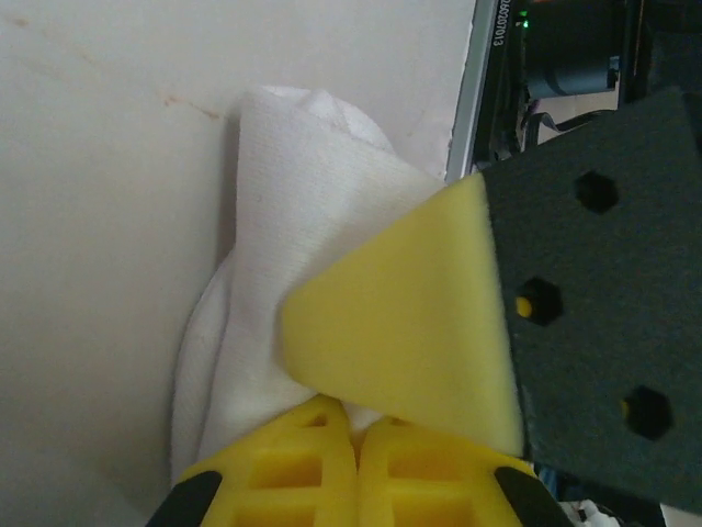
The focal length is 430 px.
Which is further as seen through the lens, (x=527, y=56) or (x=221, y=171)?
(x=527, y=56)

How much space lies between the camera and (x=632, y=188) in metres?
0.054

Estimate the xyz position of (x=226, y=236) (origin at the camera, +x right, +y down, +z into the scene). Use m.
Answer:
(-0.028, -0.006, 0.095)

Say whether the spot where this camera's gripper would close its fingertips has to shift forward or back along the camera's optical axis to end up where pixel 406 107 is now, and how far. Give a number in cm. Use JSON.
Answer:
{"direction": "forward", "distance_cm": 7.7}

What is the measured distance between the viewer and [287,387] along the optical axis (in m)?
0.080

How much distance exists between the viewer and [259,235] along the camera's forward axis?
0.080 metres

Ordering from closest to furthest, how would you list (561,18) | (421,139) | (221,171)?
1. (221,171)
2. (421,139)
3. (561,18)

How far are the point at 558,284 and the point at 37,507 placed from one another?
83mm

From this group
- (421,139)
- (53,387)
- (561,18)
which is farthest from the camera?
(561,18)

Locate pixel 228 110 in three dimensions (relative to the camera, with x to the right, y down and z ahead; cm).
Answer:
(-2.6, -3.3, 9.3)

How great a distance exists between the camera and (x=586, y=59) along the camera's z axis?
0.265 metres

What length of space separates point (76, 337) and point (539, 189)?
73mm

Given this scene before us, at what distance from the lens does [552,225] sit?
0.053m

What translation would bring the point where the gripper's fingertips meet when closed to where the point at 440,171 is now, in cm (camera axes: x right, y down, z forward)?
(4.2, -7.9, 11.7)

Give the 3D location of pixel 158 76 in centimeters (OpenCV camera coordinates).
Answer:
(-3.5, -3.4, 7.8)

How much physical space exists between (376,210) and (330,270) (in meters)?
0.022

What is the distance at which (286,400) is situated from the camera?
8.0 cm

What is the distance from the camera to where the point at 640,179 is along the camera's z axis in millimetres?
54

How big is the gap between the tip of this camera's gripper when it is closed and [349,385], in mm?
35

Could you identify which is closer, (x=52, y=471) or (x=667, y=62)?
(x=52, y=471)

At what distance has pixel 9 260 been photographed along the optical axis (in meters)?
0.060

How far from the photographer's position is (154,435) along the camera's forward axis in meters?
0.084

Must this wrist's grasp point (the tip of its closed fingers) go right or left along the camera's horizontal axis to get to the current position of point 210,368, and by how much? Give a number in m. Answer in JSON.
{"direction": "left", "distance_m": 0.029}

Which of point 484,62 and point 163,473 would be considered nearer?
point 163,473

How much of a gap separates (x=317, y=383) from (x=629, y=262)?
0.046m

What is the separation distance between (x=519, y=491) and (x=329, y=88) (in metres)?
0.109

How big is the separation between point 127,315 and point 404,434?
5.3cm
